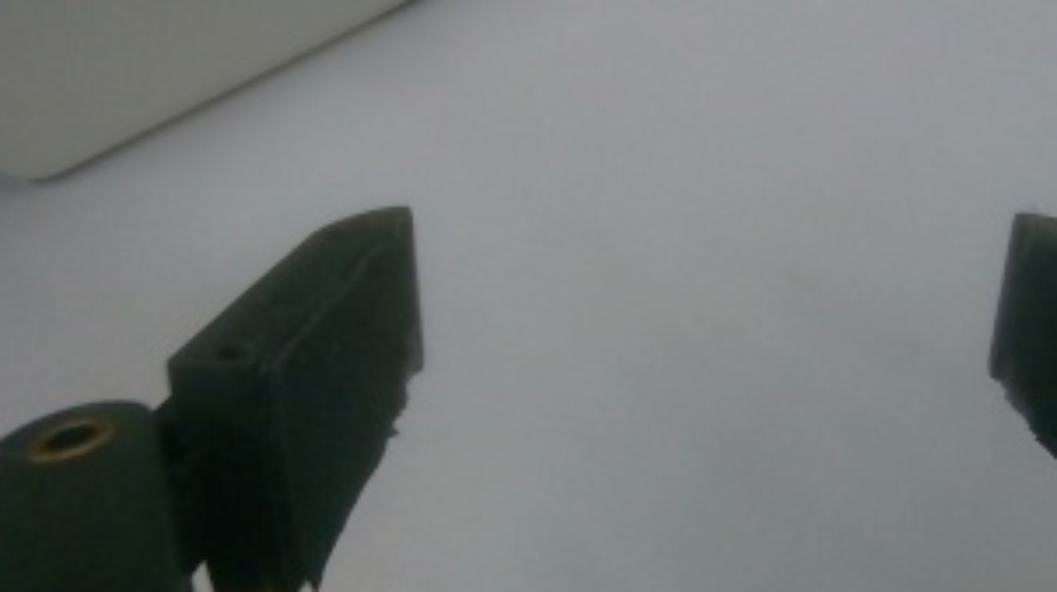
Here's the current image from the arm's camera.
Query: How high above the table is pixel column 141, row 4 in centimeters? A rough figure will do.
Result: Its height is 6 cm.
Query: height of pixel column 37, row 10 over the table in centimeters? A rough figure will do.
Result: Its height is 7 cm.
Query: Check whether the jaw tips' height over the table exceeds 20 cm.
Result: no
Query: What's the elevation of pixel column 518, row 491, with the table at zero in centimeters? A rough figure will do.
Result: It's 0 cm up.
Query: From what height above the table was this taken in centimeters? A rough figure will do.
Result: It's 19 cm up.
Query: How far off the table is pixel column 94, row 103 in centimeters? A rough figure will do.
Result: It's 3 cm up.
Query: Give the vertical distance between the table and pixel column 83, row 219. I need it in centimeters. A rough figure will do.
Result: It's 0 cm up.
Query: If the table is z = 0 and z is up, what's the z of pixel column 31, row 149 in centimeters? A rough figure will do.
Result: It's 2 cm up.
